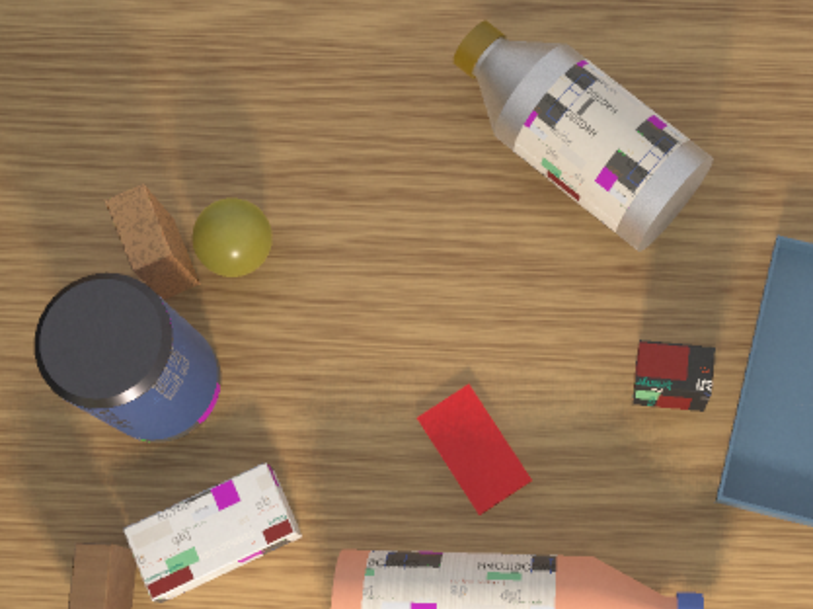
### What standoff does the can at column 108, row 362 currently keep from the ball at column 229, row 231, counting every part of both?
0.031 metres

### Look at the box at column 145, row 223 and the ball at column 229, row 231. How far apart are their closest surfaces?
0.006 metres

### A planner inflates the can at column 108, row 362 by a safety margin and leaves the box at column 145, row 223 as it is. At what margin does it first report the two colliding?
0.013 metres

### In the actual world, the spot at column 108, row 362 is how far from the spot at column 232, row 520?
0.126 metres

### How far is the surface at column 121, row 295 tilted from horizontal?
0°

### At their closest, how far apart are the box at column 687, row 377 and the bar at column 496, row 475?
0.067 metres

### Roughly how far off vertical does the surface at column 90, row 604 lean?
90°

